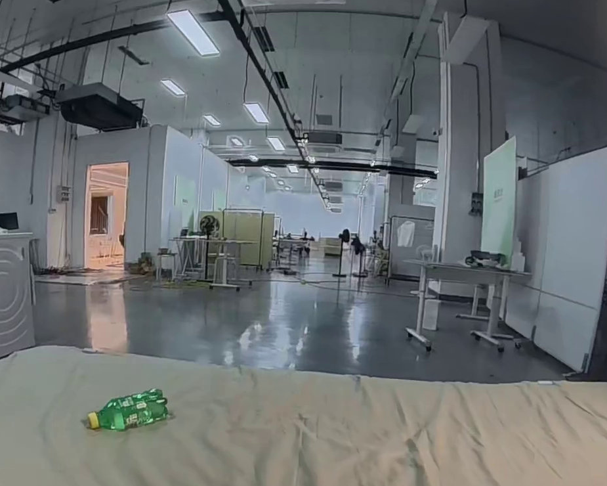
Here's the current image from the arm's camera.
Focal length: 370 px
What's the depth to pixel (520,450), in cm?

55.9

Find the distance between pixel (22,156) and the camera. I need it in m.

6.144

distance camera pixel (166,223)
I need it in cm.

676.9

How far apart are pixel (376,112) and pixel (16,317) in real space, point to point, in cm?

761.0

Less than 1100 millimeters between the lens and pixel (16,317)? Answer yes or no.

no

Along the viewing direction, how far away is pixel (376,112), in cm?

790.8

